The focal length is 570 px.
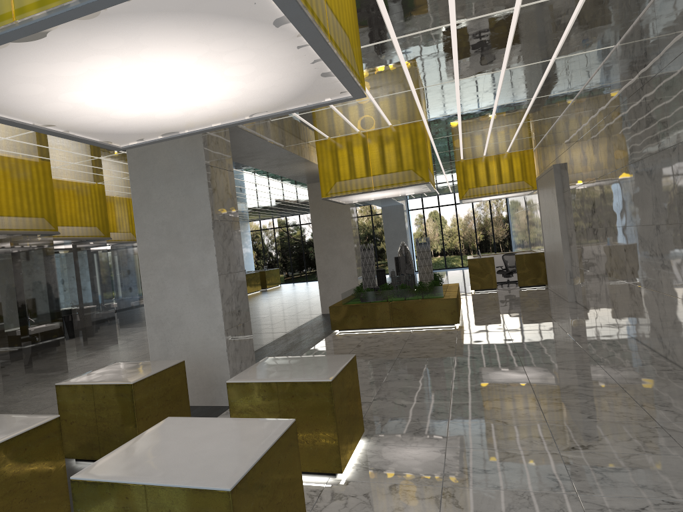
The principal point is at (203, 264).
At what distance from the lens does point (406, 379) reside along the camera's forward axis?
423 inches

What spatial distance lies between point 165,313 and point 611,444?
6.92 metres

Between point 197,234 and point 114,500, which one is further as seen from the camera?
point 197,234

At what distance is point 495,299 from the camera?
854 inches

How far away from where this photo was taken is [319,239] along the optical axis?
23.3m

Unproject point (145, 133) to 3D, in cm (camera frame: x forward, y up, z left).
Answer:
(646, 149, 65)

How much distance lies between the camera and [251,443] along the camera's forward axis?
447 centimetres

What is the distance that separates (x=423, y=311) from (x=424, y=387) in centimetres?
700

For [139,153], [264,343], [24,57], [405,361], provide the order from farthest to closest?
1. [264,343]
2. [405,361]
3. [139,153]
4. [24,57]

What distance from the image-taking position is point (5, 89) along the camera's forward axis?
4.50 metres

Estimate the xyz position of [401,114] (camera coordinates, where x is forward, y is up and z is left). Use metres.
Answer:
(14.84, 3.92, -5.18)

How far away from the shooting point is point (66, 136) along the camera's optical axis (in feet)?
20.1

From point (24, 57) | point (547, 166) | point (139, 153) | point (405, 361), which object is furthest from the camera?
point (547, 166)

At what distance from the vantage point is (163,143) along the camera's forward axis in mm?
10545

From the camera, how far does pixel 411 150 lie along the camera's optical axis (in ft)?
52.9

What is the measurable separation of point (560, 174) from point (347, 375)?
52.0 feet

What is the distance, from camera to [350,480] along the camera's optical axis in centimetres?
639

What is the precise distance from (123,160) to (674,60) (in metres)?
12.6

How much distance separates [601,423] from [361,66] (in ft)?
18.2

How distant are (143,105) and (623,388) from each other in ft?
27.7

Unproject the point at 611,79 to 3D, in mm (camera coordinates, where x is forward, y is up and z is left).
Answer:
(11596, 3770, -8341)

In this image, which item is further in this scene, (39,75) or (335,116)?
(335,116)

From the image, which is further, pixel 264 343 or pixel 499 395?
pixel 264 343
